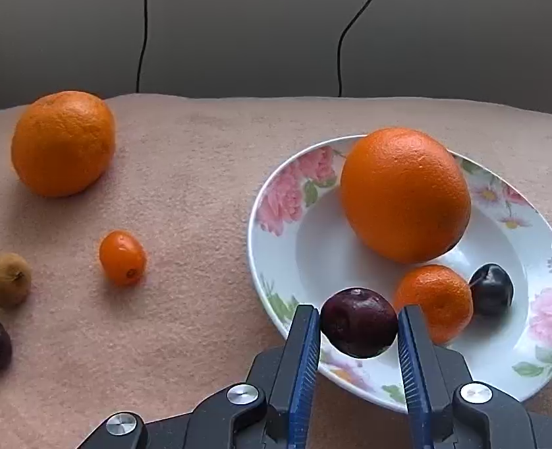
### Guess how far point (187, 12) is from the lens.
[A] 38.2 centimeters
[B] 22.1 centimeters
A

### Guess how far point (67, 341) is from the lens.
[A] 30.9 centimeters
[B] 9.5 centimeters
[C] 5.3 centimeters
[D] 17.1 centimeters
D

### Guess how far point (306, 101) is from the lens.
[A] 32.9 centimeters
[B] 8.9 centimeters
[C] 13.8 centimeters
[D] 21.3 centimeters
A

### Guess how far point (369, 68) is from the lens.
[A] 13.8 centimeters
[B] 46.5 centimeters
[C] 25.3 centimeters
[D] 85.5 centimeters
B

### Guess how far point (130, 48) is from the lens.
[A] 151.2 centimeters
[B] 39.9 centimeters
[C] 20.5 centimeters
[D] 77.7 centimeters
B

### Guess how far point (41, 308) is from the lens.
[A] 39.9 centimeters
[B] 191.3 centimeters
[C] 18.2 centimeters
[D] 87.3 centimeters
C

